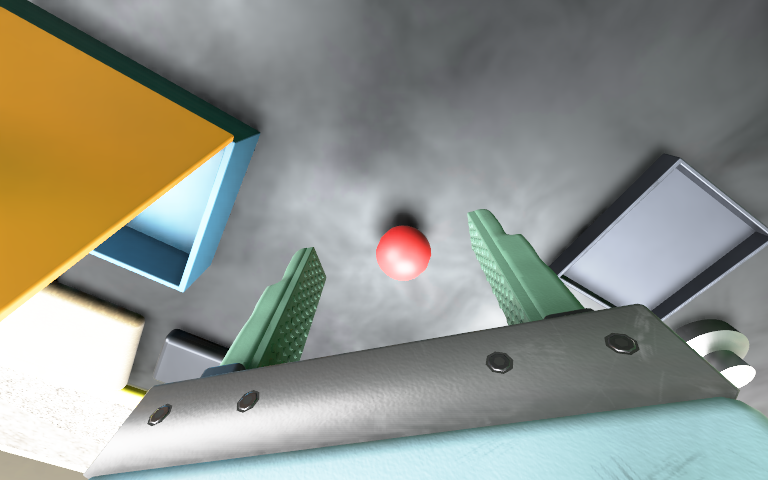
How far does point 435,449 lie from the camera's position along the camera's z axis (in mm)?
45

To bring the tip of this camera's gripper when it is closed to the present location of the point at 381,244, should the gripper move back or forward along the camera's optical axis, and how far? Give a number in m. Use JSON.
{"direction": "forward", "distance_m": 0.037}

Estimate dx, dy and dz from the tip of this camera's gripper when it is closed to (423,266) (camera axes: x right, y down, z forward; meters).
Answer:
(0.020, 0.013, 0.035)

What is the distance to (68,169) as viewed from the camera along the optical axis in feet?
0.33

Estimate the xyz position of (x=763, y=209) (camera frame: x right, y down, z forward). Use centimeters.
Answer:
(24.5, -2.0, 19.6)

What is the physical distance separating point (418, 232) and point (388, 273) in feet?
0.10

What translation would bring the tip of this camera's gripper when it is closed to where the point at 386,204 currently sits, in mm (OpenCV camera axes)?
(-3, -27, 48)

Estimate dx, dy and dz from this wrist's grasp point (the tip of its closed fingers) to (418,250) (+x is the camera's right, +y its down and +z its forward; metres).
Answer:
(0.016, 0.003, 0.030)

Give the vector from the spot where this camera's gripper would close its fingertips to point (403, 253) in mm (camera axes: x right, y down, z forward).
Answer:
(7, 5, 28)

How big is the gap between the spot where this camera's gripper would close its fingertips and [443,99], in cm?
8.9

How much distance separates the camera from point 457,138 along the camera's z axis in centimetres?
18.0

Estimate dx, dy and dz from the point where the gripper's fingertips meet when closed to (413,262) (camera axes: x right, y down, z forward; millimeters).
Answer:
(13, 10, 30)

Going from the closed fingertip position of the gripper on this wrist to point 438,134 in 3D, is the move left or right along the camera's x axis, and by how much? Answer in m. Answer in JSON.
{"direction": "right", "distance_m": 0.028}

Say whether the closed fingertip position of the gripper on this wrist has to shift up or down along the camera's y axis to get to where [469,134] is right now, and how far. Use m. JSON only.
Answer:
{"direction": "up", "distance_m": 0.066}

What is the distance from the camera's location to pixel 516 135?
179 millimetres

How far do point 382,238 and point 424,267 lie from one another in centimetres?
3.2

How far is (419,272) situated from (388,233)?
31 mm

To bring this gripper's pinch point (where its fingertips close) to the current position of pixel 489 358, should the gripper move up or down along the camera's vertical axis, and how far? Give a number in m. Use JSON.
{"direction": "down", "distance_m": 0.019}

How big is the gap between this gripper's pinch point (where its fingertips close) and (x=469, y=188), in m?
0.07

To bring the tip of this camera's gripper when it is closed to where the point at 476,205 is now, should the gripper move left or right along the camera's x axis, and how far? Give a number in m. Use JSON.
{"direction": "right", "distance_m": 0.057}
